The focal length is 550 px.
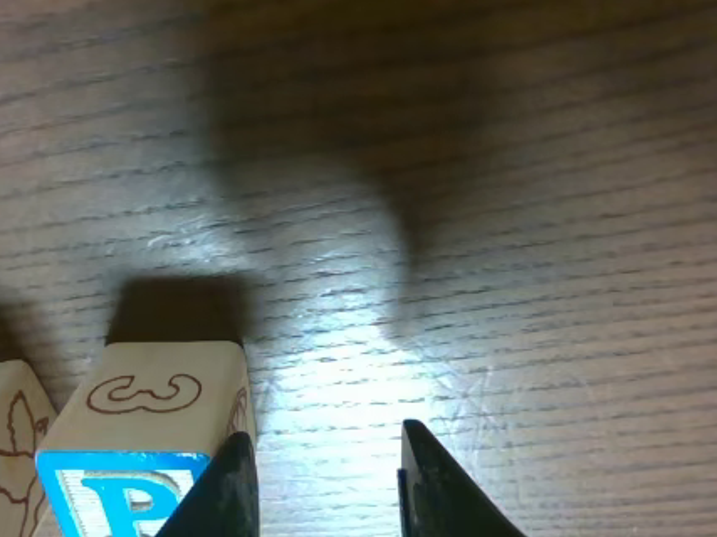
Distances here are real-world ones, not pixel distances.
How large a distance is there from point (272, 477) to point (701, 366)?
0.10 m

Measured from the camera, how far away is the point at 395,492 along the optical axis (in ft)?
0.43

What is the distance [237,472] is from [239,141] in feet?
0.17

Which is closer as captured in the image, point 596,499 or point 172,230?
point 172,230

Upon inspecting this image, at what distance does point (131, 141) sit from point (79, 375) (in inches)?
2.13

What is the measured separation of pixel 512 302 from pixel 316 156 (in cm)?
4.7

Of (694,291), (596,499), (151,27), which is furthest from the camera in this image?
(596,499)

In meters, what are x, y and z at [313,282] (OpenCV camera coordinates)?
(-0.009, 0.003, 0.104)

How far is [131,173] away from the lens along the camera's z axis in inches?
3.67

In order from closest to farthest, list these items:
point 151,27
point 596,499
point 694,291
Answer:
1. point 151,27
2. point 694,291
3. point 596,499

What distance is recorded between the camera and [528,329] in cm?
11.0

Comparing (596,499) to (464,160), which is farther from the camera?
(596,499)

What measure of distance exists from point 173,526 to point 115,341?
0.06m

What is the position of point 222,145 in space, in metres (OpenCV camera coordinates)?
(-0.023, -0.021, 0.092)

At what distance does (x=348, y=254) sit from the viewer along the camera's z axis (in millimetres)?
101

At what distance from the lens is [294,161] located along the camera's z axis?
3.68 inches

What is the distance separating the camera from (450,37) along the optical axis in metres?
0.09

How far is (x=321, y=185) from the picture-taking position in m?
0.10

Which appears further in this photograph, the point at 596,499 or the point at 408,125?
the point at 596,499

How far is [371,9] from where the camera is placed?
8.3 cm

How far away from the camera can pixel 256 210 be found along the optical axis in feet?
0.32

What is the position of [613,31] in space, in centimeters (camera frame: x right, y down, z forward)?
(3.9, -3.6, 8.6)

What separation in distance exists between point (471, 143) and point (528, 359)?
4.7 cm
